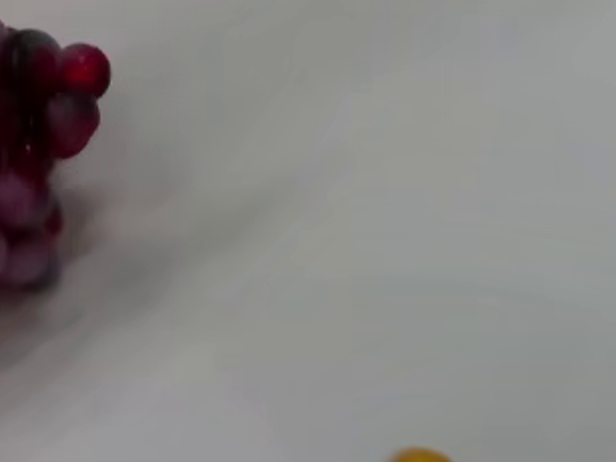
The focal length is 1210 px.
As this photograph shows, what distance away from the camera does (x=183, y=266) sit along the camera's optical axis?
0.394 meters

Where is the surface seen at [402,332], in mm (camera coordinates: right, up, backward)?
(29, -31, -371)

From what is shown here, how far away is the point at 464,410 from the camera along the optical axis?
34.8 centimetres

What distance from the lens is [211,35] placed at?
496mm

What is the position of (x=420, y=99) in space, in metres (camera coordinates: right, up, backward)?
(0.042, 0.049, -0.460)

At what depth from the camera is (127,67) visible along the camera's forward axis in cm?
48.1

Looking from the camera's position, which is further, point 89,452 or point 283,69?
point 283,69

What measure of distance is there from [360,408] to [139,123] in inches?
6.25

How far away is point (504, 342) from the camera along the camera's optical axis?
0.368 m

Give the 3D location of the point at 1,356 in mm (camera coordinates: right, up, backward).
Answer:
(-94, -38, -365)

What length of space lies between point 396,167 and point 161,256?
0.091m

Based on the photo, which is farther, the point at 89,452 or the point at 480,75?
the point at 480,75

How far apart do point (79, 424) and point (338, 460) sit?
7.5 centimetres

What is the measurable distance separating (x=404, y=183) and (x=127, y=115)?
11.0 cm

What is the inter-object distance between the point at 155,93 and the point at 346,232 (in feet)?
0.354

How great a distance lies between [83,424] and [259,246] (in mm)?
90

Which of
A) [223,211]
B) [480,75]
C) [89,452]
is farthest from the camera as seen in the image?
[480,75]

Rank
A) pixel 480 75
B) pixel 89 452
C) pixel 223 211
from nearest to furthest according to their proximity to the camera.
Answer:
pixel 89 452 < pixel 223 211 < pixel 480 75

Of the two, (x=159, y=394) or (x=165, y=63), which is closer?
(x=159, y=394)

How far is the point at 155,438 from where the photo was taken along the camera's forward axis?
34.1 centimetres

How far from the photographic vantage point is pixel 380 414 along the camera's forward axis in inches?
13.67

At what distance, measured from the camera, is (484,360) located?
1.188ft

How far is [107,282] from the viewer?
38.9 centimetres
